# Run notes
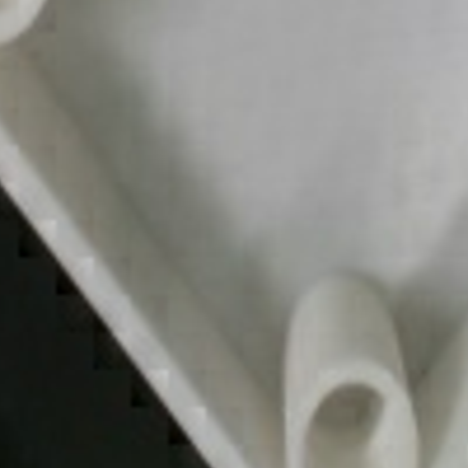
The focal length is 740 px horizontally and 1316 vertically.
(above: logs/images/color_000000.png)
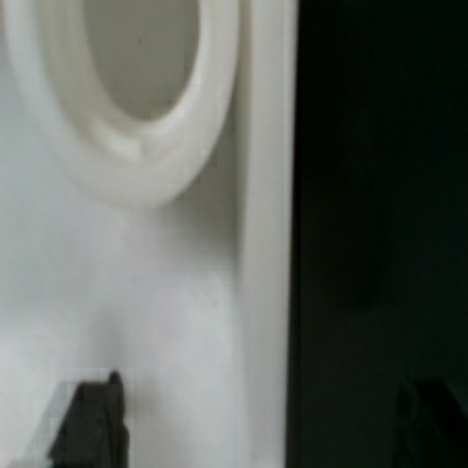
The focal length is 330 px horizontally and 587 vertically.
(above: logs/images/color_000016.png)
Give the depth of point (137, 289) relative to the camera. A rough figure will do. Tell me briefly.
Maybe 9 centimetres.
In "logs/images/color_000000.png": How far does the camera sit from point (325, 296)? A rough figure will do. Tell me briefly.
Somewhere near 20 centimetres.
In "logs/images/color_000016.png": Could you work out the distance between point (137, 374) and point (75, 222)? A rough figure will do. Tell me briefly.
Roughly 3 centimetres in a straight line.
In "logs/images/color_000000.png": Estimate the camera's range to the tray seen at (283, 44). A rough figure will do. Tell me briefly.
Somewhere near 18 centimetres.
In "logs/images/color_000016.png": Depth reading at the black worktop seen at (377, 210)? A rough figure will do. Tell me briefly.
Approximately 9 centimetres.
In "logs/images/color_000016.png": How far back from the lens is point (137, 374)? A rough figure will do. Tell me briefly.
Maybe 9 centimetres.
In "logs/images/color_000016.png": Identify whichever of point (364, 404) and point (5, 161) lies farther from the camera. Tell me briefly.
Point (364, 404), by depth.
